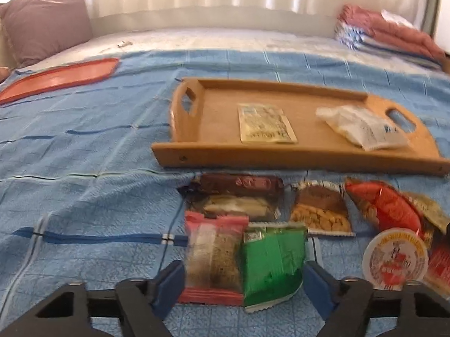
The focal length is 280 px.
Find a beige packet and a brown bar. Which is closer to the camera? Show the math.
Beige packet: pixel (265, 123), depth ≈ 35.1 cm
Brown bar: pixel (241, 184), depth ≈ 22.8 cm
Depths: 22.8 < 35.1
Answer: brown bar
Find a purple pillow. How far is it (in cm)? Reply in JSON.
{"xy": [43, 23], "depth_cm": 88.8}
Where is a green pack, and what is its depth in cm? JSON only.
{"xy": [273, 261], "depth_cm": 16.7}
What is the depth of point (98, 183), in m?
0.246
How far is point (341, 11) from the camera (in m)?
1.397
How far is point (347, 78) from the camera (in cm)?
60.7
